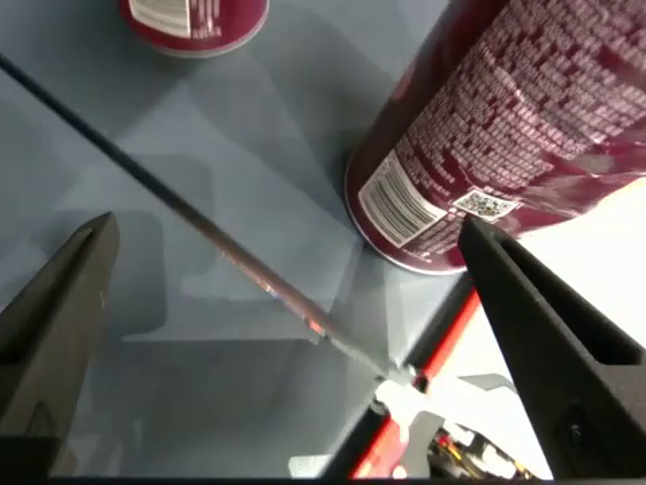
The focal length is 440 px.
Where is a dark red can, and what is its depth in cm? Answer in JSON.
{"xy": [193, 27], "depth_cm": 16.7}
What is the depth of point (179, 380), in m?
0.148
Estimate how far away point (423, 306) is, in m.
0.162
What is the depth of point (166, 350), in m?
0.151
